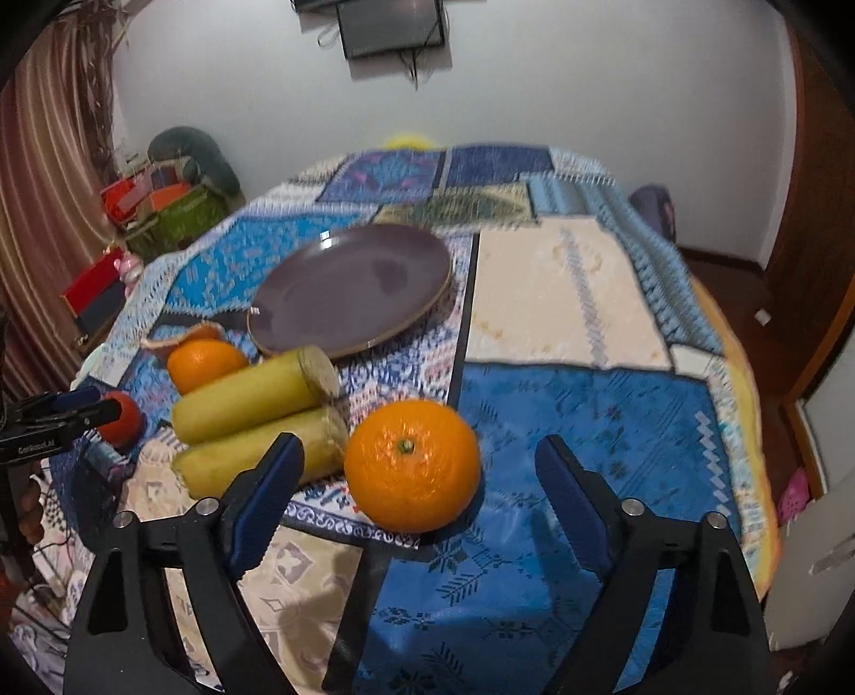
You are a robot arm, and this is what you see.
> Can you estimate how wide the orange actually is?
6.4 centimetres.
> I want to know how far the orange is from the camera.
13.6 centimetres.
